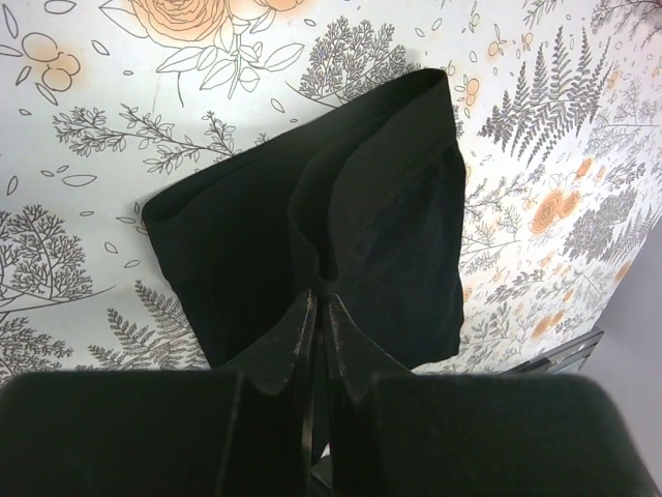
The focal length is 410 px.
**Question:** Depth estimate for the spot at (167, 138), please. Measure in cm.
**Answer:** 16.4

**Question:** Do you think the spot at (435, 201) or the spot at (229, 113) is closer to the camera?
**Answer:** spot at (229, 113)

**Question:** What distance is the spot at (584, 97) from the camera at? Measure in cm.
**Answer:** 32.7

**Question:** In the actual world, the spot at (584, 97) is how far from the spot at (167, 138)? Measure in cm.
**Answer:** 33.1

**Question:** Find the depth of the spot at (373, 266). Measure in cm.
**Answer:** 26.6

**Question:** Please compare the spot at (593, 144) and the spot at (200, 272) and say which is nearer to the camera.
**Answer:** spot at (200, 272)

